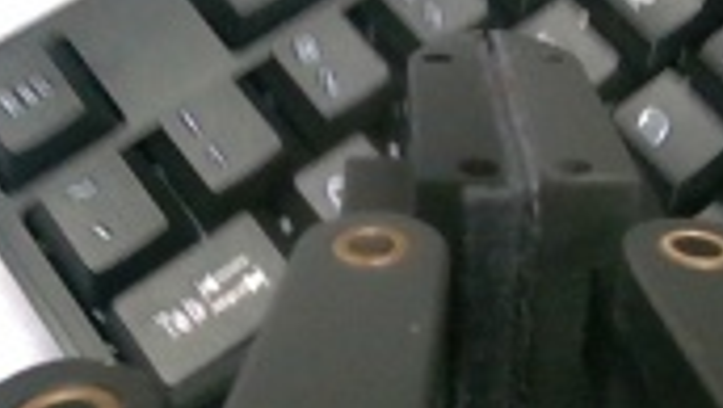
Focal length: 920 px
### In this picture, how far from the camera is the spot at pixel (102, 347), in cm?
about 12.0 centimetres

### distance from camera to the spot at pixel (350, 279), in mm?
about 75 millimetres

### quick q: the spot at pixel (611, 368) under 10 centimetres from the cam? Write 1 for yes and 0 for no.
1

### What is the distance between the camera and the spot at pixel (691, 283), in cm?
about 7.3 centimetres

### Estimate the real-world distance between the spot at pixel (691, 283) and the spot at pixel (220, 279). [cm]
about 6.5 centimetres

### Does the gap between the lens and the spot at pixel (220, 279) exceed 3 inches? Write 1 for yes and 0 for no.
1

